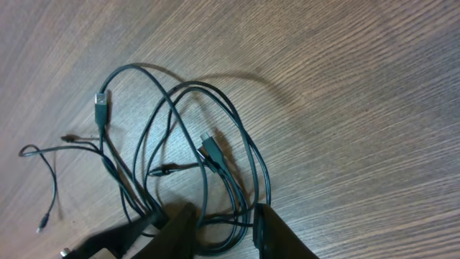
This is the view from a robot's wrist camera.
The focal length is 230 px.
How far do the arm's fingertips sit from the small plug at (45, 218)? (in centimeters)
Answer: The small plug at (45, 218) is 44.9 cm away.
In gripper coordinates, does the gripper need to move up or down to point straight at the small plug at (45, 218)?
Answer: It's down in the gripper's frame.
